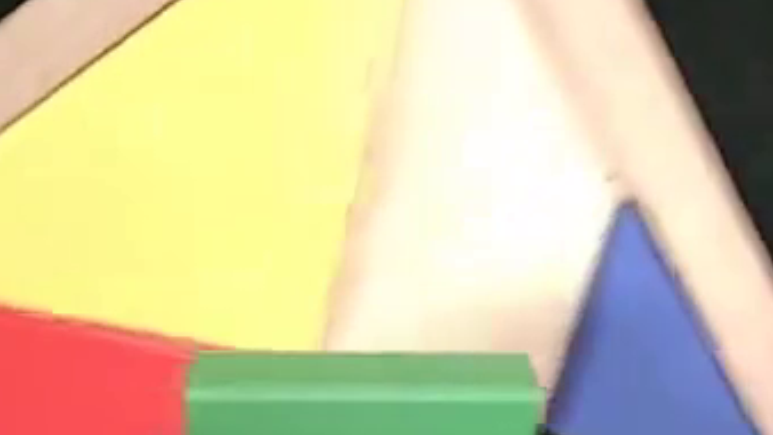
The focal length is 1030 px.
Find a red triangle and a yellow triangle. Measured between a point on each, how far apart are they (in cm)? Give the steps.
Red triangle: pixel (58, 406), depth ≈ 15.0 cm
Yellow triangle: pixel (170, 200), depth ≈ 13.8 cm
Gap in the image plane ≈ 3.4 cm
Depth gap = 15.0 - 13.8 = 1.2 cm
Straight-line distance = sqrt(gap in the image plane^2 + depth gap^2) = sqrt(3.4^2 + 1.2^2) = 3.6 cm
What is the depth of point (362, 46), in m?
0.130
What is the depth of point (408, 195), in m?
0.141
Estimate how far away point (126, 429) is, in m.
0.151
